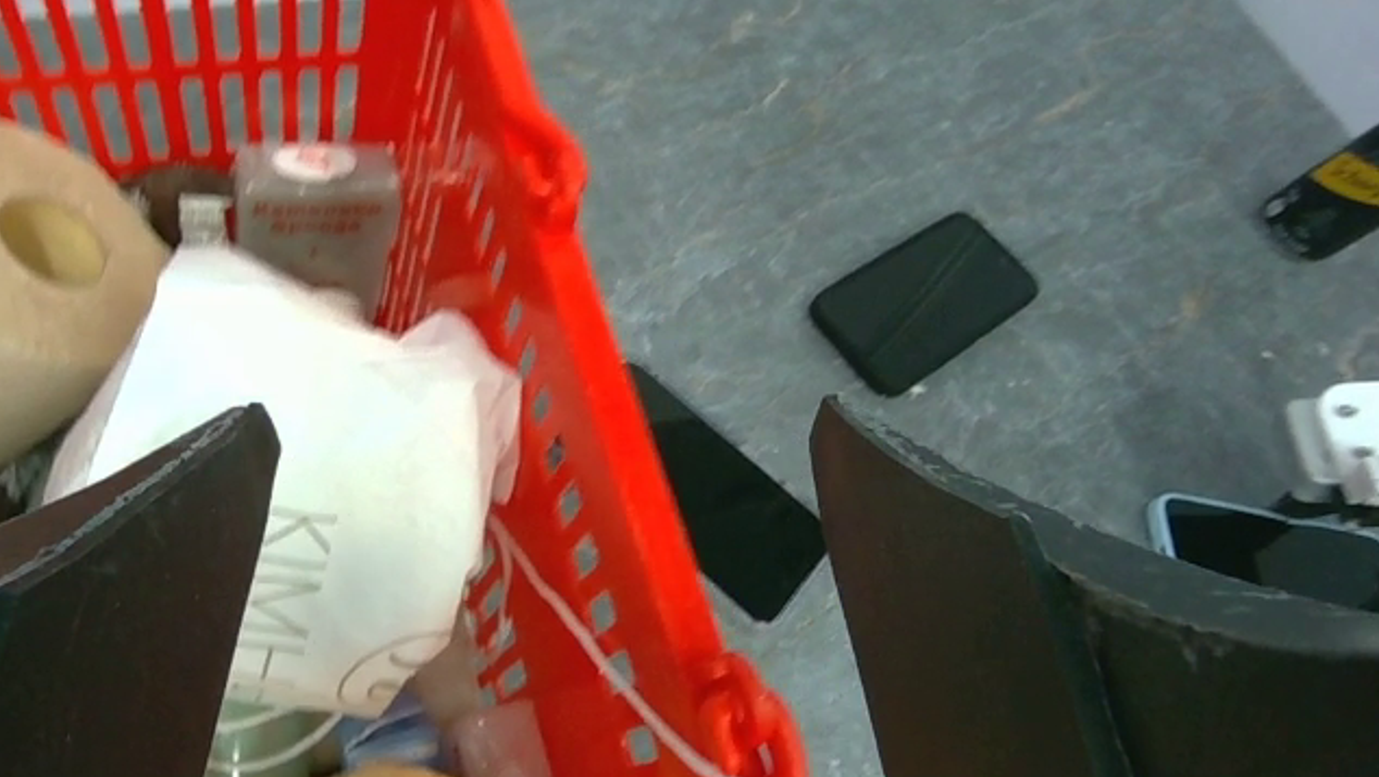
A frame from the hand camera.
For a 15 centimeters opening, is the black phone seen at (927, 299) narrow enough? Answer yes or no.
Yes

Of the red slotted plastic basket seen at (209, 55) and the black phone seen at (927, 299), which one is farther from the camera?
black phone

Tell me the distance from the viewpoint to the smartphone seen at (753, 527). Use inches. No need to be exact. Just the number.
19

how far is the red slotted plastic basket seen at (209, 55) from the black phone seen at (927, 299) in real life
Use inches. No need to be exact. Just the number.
17

